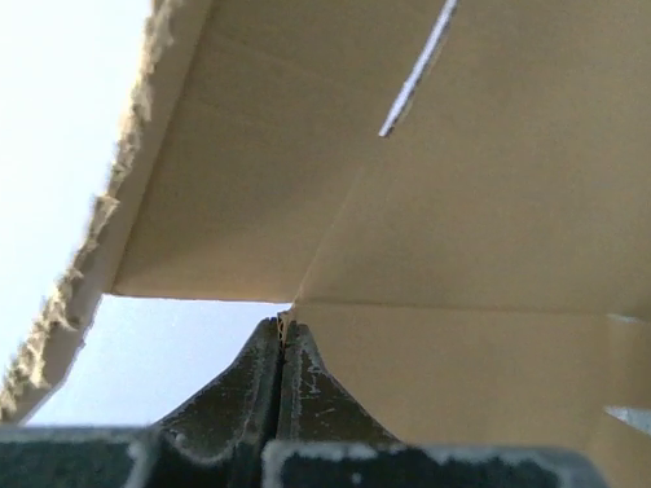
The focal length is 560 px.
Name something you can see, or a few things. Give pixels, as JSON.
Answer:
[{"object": "sheet", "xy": [540, 187]}]

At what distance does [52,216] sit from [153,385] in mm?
195

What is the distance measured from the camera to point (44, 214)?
510 millimetres

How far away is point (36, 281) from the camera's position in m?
0.508

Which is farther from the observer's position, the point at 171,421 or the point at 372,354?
the point at 372,354

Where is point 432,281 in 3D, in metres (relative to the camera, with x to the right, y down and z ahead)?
(0.040, 0.014, 0.211)

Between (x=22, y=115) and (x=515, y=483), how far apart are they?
22.10 inches

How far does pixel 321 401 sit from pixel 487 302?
0.162 metres

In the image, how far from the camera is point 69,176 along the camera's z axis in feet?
1.704

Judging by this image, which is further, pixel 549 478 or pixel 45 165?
pixel 45 165

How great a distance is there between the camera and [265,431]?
0.262 feet

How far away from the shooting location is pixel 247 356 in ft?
0.370

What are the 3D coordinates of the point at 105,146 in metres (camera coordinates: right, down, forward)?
(-0.211, -0.092, 0.532)

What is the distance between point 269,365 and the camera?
107mm

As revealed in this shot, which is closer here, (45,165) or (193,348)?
(45,165)

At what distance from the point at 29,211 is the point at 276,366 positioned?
0.478 meters

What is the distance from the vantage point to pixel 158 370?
56.9 cm

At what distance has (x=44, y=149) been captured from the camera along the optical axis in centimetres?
50.9
